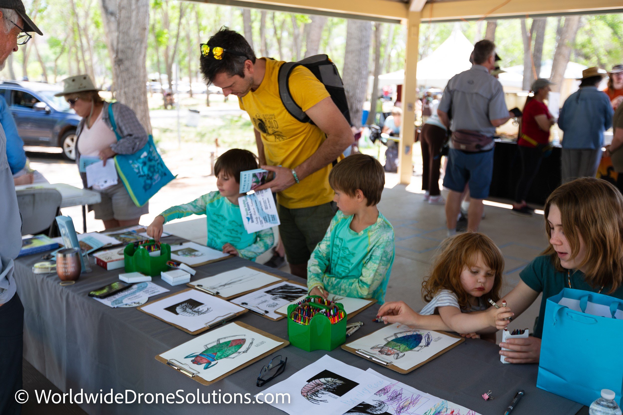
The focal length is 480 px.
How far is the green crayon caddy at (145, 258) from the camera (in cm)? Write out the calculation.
Opposite edges: (124, 257), (170, 257)
Actual span: about 20.8 cm
Apparent span = 170 - 124 = 46 px
Depth = focal length * actual span / apparent span = 480 * 20.8 / 46 = 217.0 cm
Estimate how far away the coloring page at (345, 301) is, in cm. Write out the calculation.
Opposite edges: (283, 305), (366, 305)
Actual span: about 31.8 cm
Apparent span = 366 - 283 = 83 px
Depth = focal length * actual span / apparent span = 480 * 31.8 / 83 = 183.9 cm
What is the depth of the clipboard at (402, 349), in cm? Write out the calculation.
Opposite edges: (341, 347), (464, 339)
Actual span: about 36.3 cm
Apparent span = sqrt((464 - 341)^2 + (347 - 339)^2) = 123 px
Depth = focal length * actual span / apparent span = 480 * 36.3 / 123 = 141.7 cm
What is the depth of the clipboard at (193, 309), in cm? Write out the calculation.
Opposite edges: (139, 307), (246, 311)
Actual span: about 37.2 cm
Apparent span = sqrt((246 - 139)^2 + (311 - 307)^2) = 107 px
Depth = focal length * actual span / apparent span = 480 * 37.2 / 107 = 166.9 cm
